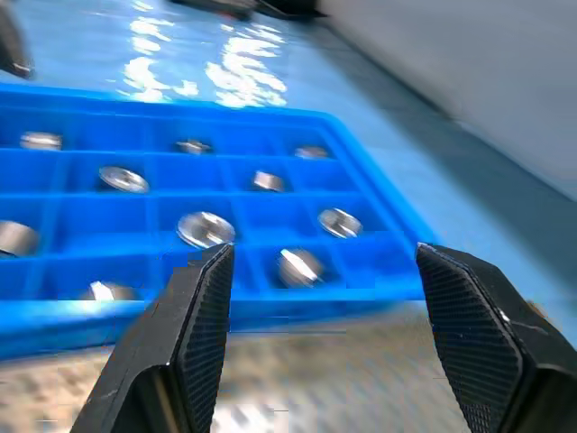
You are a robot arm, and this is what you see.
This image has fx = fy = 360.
Question: Give the pixel coordinates of the blue tray.
Answer: column 379, row 236

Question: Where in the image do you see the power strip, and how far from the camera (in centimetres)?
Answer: I can't spot any power strip.

Question: Are the camera and the spot at pixel column 122, row 349 more than 10 centimetres apart?
Answer: nope

Question: Could you estimate how far the spot at pixel column 372, row 185 is from the camera? (in centimetres)
Answer: about 26.8 centimetres

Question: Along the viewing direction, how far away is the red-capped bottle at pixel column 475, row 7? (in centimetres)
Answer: This photo doesn't show any red-capped bottle.

